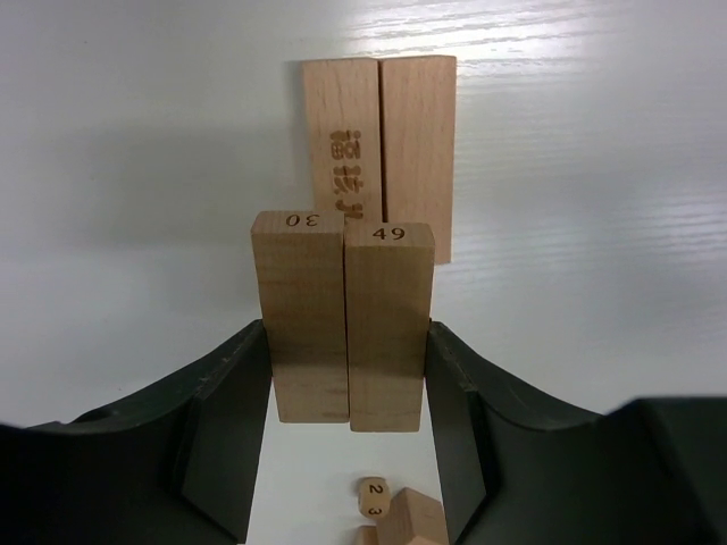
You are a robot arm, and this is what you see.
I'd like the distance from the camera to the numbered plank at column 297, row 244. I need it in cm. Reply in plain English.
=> Relative to the camera, the numbered plank at column 297, row 244 sits at a depth of 12.0 centimeters.
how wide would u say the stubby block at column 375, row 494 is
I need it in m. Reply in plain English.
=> The breadth of the stubby block at column 375, row 494 is about 0.017 meters.
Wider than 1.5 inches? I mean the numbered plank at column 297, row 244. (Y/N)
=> N
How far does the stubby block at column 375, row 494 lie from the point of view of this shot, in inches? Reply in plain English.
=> The estimated depth of the stubby block at column 375, row 494 from the camera is 9.5 inches.
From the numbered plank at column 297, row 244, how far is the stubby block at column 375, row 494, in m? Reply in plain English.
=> The actual distance between the numbered plank at column 297, row 244 and the stubby block at column 375, row 494 is close to 0.178 meters.
